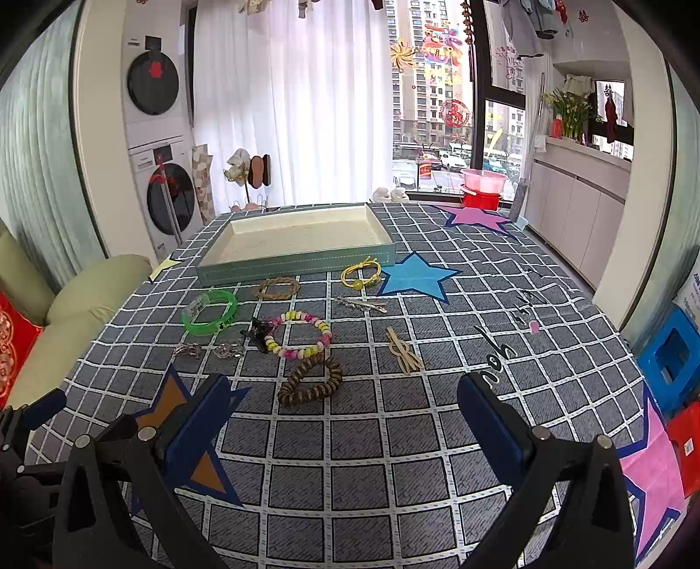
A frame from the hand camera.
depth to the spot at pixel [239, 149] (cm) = 167.9
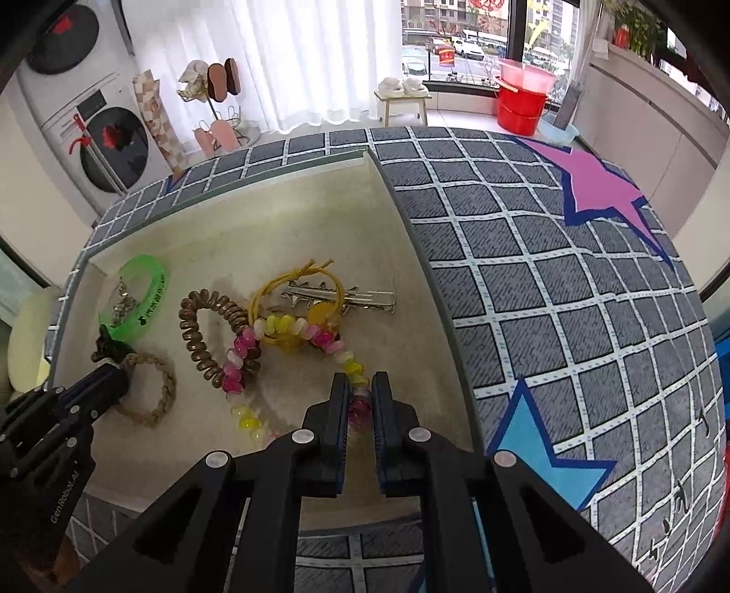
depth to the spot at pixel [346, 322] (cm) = 14.7
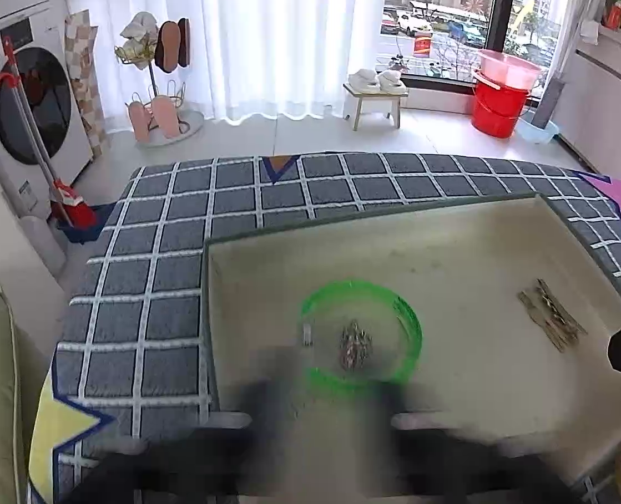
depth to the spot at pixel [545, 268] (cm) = 24.0
